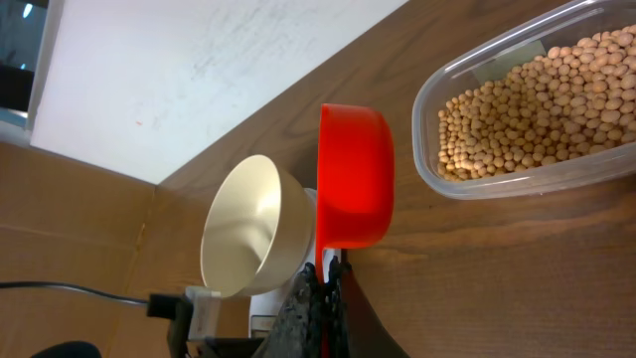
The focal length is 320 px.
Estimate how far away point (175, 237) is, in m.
0.793
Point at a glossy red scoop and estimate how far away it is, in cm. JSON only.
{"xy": [356, 162], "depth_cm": 8.9}
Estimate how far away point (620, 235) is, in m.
0.205
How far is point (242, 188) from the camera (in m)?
0.430
